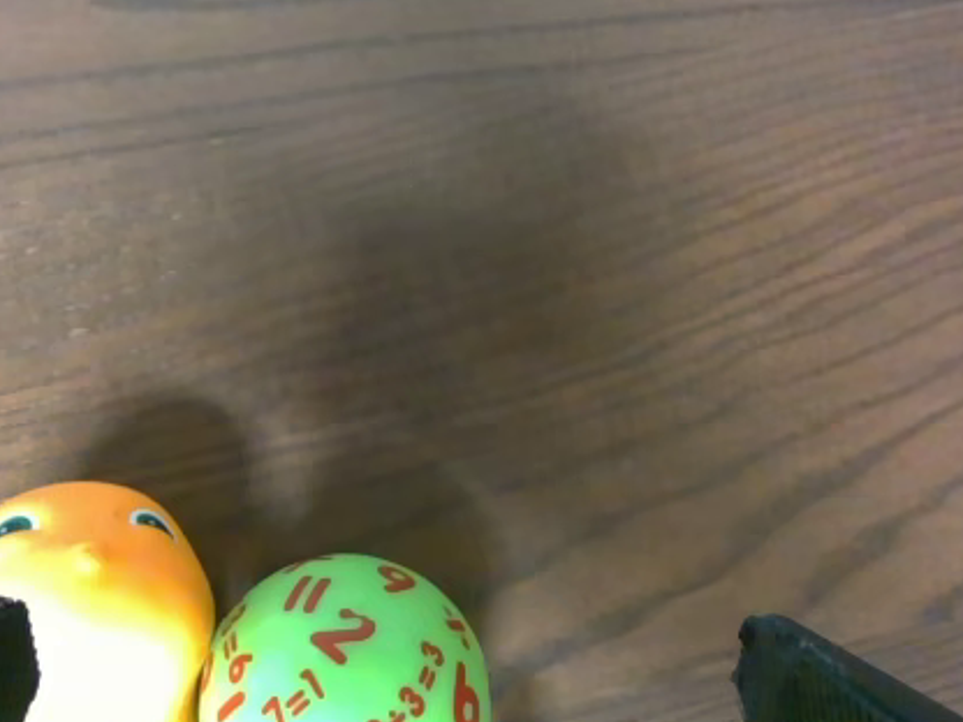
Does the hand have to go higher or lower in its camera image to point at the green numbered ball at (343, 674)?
down
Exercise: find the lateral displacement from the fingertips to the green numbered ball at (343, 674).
left 0.007 m
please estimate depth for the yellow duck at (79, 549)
0.156 m
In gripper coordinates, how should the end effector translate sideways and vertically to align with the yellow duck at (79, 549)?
left 0.063 m, down 0.023 m
